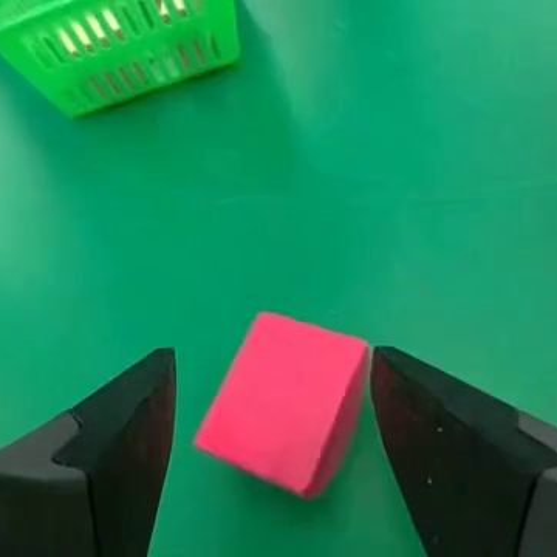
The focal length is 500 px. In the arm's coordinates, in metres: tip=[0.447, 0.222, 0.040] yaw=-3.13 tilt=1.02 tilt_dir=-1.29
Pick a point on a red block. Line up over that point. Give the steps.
Red block: pixel (283, 406)
Spot straight below the gripper: (289, 388)
Error right in the picture ≈ -0.001 m
Error up in the picture ≈ -0.004 m
Picture right, in the arm's axes = (cos(yaw), sin(yaw)) = (cos(-3.13), sin(-3.13)) = (-1.000, -0.012)
Picture up, in the arm's axes = (-sin(yaw), cos(yaw)) = (0.012, -1.000)
Move = error right × picture right + error up × picture up = -0.001 × (-1.000, -0.012) + (-0.004) × (0.012, -1.000) = (0.001, 0.004) m
New position = tip + move = (0.447, 0.222) + (0.001, 0.004) = (0.448, 0.226) m
Distance to move = √(0.001² + 0.004²) = 0.004 m
Lined up before the move (within 0.02 m)? 0.004 < 0.02, so yes
